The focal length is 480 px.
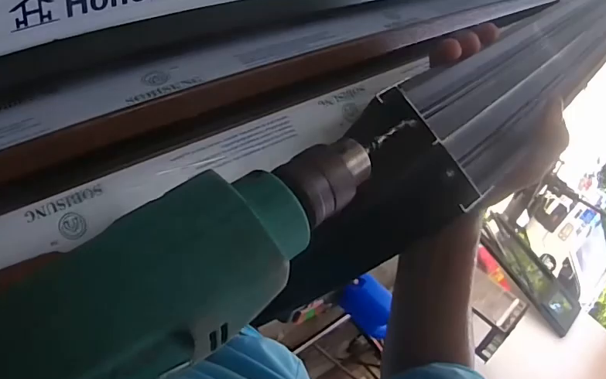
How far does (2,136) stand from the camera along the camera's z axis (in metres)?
0.193

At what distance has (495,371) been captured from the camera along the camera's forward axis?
3829 millimetres

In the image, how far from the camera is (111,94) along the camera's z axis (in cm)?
23.1

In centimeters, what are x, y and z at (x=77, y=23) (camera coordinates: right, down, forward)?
(-9.8, -7.2, 18.2)

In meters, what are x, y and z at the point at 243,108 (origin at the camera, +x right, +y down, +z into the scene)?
(-0.035, -0.048, 0.280)

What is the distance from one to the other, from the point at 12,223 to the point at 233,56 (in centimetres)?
15.7

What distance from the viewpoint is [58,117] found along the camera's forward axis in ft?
0.691

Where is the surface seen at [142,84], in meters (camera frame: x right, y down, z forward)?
(-0.086, -0.056, 0.242)

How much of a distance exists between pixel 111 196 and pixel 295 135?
12.0cm

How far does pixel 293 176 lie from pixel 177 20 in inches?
4.47

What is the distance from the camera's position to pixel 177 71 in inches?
9.99

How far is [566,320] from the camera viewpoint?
474.2 centimetres

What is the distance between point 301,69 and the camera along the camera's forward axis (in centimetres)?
29.5

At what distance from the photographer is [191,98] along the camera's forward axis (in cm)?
24.6

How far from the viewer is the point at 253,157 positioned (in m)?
0.286
